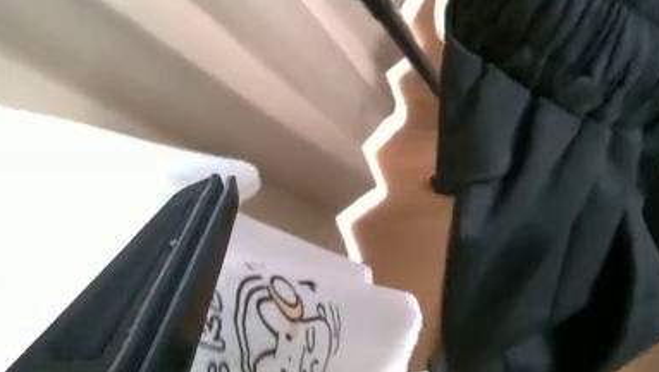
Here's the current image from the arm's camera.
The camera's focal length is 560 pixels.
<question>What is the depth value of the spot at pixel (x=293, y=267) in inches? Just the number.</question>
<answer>25.0</answer>
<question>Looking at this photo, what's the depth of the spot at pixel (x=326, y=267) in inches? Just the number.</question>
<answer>28.1</answer>
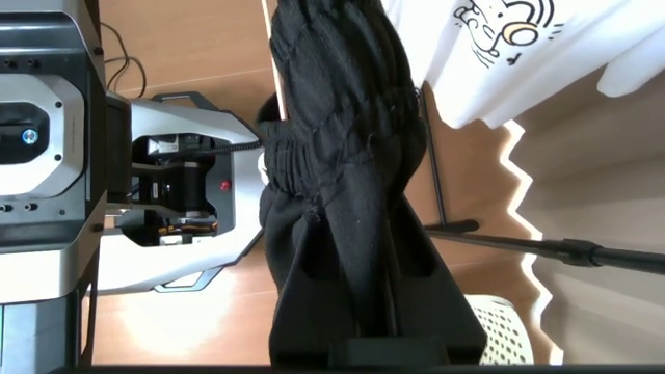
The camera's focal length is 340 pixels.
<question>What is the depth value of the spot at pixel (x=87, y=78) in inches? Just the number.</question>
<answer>15.6</answer>
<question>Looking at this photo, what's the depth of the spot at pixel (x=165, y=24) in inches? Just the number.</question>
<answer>48.6</answer>
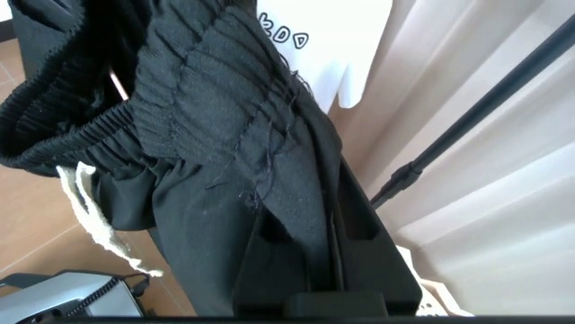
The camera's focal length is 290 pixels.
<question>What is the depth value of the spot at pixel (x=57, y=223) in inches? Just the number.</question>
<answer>40.1</answer>
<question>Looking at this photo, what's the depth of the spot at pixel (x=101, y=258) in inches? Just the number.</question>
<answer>39.4</answer>
